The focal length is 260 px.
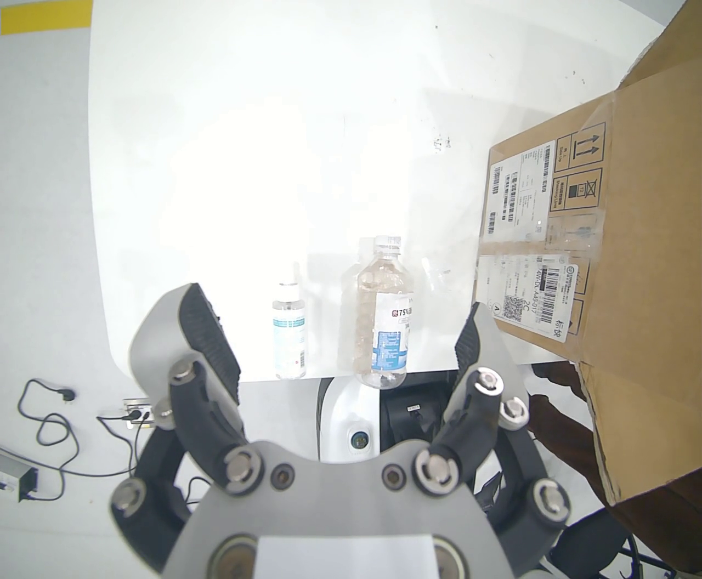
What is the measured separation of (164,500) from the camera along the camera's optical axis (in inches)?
2.64

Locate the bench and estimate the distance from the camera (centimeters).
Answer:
(273,137), 29.5 centimeters

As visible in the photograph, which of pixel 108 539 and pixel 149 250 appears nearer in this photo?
pixel 149 250

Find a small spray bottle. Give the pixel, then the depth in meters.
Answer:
(288,328), 0.302 meters

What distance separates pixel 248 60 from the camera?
10.80 inches

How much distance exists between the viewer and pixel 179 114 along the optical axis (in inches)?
10.77

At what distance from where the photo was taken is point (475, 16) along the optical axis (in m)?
0.30

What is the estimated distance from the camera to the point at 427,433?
810mm

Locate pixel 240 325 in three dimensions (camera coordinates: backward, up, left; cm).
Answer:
(-32.8, -4.2, 12.7)

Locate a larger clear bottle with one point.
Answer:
(384, 317)

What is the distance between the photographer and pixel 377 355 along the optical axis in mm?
299

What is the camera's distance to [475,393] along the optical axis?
0.08 m

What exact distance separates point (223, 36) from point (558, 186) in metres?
0.38

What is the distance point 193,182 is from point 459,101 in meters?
0.34

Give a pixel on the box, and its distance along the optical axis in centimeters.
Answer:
(543, 241), 26.3 centimeters

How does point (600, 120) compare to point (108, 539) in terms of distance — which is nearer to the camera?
point (600, 120)

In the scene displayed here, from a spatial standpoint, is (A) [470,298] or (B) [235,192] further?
(A) [470,298]

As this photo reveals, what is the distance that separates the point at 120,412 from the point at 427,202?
119.1 cm

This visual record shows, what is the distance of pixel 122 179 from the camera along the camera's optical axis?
0.28m

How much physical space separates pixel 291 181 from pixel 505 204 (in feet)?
0.86

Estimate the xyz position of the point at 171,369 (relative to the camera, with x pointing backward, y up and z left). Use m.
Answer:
(-0.083, -0.025, 0.055)
